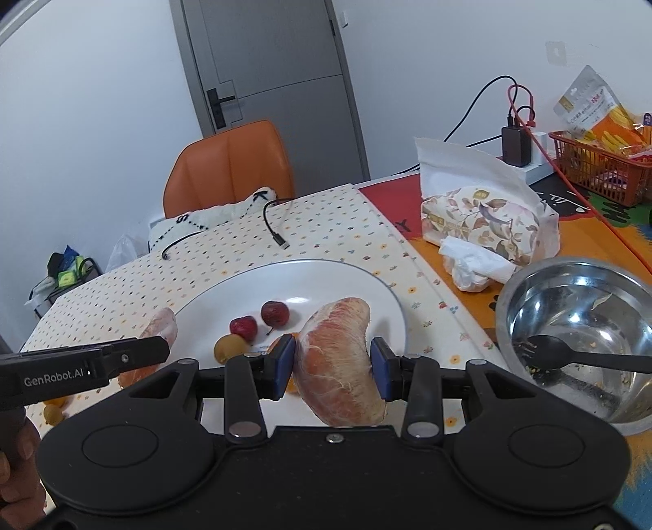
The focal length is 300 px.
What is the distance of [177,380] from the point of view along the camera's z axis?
7.3 centimetres

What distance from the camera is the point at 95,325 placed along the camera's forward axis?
346 mm

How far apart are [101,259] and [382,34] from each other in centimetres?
206.8

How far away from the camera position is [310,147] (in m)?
1.684

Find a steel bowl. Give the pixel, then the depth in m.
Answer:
(579,326), 0.167 m

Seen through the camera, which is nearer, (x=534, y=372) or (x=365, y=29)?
(x=534, y=372)

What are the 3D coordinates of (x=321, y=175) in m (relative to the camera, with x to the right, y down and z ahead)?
(-0.081, -0.566, 1.787)

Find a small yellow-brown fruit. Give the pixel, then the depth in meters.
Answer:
[230,347], 0.223 meters

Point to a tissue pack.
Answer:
(485,220)

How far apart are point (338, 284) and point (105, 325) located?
1.148ft

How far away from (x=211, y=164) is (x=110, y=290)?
600mm

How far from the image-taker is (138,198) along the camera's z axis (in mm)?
1510

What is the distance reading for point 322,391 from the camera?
0.352 ft

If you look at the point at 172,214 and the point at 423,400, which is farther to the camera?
the point at 172,214

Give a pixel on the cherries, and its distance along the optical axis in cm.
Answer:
[275,313], 25.3 cm

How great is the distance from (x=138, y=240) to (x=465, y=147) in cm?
182.6

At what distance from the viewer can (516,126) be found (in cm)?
39.6

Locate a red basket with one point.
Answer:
[599, 167]

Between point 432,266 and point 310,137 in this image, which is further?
point 310,137

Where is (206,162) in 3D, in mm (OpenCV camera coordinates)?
(-421, -352, 898)

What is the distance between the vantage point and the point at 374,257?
335 mm

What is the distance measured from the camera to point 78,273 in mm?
1378
